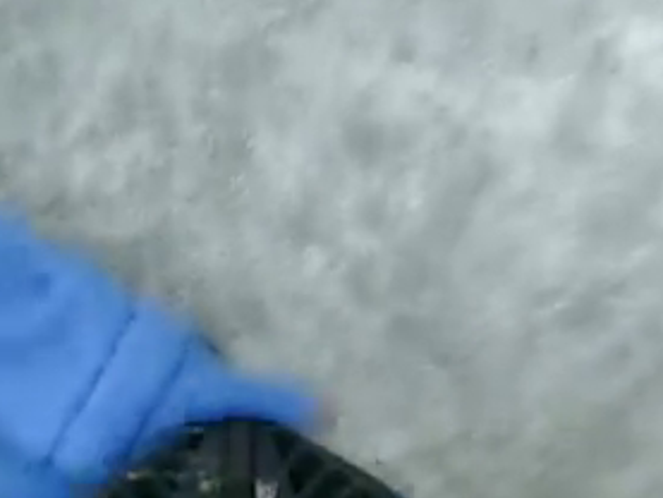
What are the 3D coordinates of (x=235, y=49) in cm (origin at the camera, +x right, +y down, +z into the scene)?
(-1.0, -2.2, 11.9)

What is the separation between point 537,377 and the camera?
13.0cm

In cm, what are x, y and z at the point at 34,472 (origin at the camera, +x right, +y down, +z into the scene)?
(-3.3, 2.5, 11.9)

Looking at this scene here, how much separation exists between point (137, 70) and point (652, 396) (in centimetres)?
7.2

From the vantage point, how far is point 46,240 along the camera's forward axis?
0.124 meters

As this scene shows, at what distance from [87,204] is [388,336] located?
3.8 cm

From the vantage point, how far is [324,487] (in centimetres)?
11.7

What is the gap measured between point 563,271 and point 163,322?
0.046m

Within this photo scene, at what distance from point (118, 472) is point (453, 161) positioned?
0.166ft

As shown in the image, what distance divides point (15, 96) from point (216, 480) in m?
0.047

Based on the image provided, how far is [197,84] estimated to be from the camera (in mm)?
120

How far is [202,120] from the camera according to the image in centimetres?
12.1

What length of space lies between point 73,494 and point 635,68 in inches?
3.06

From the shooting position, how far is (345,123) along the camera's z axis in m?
0.121

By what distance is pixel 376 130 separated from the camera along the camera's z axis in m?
0.122

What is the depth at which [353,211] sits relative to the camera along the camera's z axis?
0.124m

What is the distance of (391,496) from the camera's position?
11.2 cm

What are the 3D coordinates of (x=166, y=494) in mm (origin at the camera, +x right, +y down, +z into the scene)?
(-18, 26, 115)
